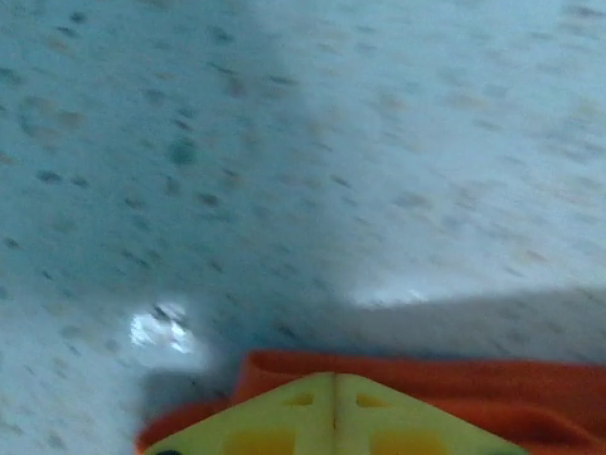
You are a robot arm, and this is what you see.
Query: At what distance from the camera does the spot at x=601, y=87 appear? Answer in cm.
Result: 9.2 cm
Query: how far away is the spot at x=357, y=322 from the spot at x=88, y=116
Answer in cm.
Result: 6.4 cm
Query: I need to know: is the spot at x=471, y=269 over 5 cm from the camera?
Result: yes
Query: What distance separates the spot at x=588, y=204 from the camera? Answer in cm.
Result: 10.1 cm
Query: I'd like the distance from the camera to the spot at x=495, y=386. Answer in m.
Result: 0.107 m
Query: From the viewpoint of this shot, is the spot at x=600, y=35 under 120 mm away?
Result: yes
